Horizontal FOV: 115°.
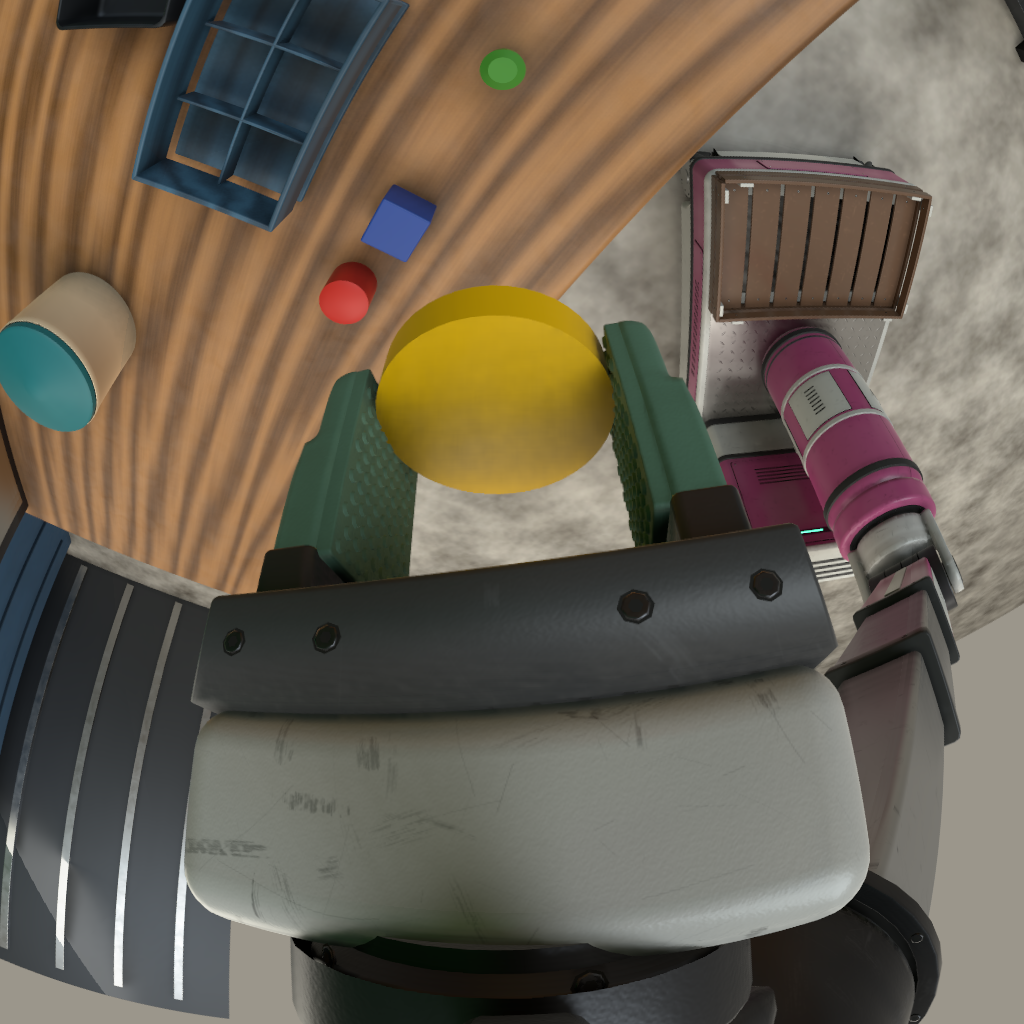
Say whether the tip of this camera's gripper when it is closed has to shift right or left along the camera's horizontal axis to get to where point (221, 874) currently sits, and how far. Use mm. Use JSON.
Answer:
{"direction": "left", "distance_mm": 36}

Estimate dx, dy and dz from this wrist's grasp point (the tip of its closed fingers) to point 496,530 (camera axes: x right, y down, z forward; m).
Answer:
(-0.062, 0.106, 2.023)

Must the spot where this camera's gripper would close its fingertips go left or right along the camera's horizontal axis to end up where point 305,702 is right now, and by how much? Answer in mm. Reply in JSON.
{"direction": "left", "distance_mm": 25}

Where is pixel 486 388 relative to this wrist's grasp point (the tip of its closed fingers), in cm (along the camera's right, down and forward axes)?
(-0.2, 0.2, -2.3)

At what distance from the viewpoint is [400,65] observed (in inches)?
11.21

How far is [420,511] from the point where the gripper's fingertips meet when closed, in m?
1.951

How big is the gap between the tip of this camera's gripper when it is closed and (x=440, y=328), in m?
0.034

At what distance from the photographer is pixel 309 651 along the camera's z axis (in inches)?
2.67

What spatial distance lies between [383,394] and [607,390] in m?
0.050

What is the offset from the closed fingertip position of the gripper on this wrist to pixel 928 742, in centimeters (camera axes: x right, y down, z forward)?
(20.6, 14.1, 4.4)

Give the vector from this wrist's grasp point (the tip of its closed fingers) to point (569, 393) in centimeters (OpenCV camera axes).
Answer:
(1.6, 0.3, -2.0)

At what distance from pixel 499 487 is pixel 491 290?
2.10 inches

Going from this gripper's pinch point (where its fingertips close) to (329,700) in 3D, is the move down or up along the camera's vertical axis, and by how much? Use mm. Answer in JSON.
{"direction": "down", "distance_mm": 54}

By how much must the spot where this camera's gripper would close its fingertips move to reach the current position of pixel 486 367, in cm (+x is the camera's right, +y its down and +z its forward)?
(-0.2, -0.1, -2.6)

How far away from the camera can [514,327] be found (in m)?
0.097

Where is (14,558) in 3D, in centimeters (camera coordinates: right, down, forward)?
(-227.5, 21.3, 153.5)

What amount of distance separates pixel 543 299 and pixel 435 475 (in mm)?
53

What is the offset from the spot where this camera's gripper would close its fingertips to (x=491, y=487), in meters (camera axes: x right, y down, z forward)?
(-0.002, 0.022, 0.008)

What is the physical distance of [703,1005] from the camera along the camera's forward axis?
0.112 ft

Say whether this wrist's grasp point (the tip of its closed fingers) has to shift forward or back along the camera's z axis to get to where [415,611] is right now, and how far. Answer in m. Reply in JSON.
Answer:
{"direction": "back", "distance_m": 0.060}
